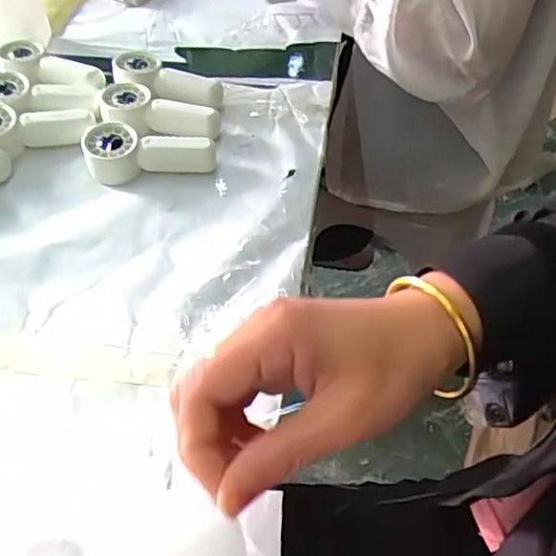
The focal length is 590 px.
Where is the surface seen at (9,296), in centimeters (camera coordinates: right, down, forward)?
(-19.7, 1.4, 43.4)

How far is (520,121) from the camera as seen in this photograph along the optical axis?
71.6 centimetres

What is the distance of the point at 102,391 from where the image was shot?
1.284 ft

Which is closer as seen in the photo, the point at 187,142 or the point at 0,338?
the point at 0,338

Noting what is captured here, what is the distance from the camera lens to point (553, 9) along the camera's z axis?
620 mm

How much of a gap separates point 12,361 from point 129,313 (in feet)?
0.273

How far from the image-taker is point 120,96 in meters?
0.553

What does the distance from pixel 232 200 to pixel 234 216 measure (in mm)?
20

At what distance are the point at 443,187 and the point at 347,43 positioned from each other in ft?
0.783

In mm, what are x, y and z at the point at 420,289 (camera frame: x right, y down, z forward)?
(68, 6, 284)

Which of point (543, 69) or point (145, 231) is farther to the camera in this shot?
point (543, 69)

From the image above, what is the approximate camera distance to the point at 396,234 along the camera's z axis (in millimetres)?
958

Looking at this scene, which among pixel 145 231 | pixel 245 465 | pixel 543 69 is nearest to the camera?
pixel 245 465

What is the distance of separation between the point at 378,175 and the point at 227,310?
0.451m

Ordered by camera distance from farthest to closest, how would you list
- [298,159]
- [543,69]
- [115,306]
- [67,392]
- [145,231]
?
1. [543,69]
2. [298,159]
3. [145,231]
4. [115,306]
5. [67,392]

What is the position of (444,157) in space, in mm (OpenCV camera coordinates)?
(209, -152, 745)

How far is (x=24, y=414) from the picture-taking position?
1.247 feet

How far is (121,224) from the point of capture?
0.487m

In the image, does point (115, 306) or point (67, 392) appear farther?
point (115, 306)

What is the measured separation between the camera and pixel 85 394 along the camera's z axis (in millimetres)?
389

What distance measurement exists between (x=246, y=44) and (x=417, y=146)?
244 mm

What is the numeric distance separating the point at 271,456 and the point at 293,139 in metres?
0.380

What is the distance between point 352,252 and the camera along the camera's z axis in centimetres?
112.9
